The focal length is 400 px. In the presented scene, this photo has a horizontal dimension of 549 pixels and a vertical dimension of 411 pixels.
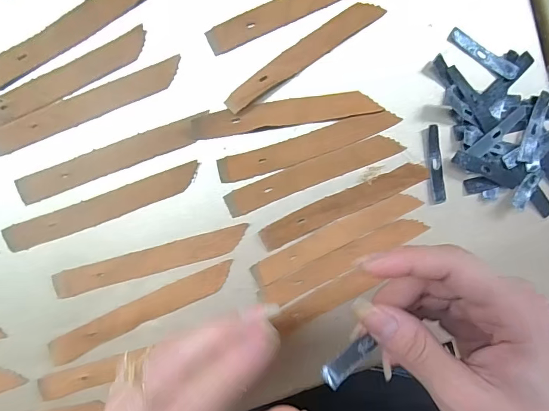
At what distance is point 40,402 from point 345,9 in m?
0.327

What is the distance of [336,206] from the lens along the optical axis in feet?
0.882

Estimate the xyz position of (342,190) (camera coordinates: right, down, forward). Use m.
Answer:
(0.047, -0.010, 0.270)

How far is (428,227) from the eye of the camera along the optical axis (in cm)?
27.6

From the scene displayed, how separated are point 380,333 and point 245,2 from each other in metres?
0.213

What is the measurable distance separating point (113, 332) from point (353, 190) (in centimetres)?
18.5

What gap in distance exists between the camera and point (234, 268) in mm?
271

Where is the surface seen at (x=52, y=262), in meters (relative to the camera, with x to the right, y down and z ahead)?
(-0.142, 0.036, 0.262)

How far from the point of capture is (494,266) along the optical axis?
28.4cm

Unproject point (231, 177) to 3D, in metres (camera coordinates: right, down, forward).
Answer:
(-0.028, -0.019, 0.263)

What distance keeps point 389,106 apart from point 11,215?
9.99 inches

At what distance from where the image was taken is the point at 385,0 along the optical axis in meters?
0.264

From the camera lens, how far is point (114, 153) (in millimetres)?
261

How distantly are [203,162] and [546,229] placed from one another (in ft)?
0.816

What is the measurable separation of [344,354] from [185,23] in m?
0.217

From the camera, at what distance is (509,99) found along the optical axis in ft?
0.892

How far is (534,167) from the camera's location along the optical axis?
10.73 inches

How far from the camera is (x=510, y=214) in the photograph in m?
0.279
